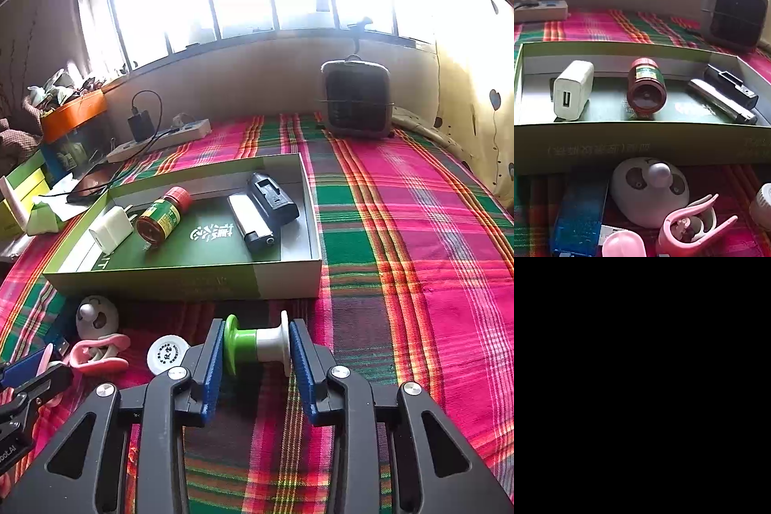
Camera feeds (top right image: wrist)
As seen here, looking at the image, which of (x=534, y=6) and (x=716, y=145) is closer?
(x=716, y=145)

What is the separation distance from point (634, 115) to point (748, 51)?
1.207ft

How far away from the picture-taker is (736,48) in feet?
1.599

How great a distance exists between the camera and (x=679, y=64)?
11.84 inches

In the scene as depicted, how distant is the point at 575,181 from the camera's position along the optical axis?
14.3 centimetres

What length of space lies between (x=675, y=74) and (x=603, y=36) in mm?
149

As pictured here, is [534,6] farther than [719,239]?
Yes

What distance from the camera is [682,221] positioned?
0.130 meters

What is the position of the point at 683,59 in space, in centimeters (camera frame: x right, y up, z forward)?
(4.6, 7.7, 30.0)

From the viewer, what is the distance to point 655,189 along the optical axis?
142 mm

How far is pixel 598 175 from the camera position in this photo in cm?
15.0

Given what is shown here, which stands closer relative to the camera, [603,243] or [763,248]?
[603,243]

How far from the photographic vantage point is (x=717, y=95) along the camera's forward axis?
0.877 feet

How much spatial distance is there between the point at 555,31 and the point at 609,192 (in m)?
0.310

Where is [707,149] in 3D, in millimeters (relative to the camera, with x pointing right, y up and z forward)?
(43, -13, 181)

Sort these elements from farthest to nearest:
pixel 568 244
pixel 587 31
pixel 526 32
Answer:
pixel 587 31
pixel 526 32
pixel 568 244

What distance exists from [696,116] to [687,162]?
71 mm

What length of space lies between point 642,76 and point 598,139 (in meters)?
0.084

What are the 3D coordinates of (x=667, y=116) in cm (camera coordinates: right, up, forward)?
(2.0, 1.0, 23.3)

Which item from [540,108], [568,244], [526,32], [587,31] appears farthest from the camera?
[587,31]

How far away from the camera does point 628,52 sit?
0.278m

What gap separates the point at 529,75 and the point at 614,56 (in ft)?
0.282

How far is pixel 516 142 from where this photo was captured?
0.137 metres
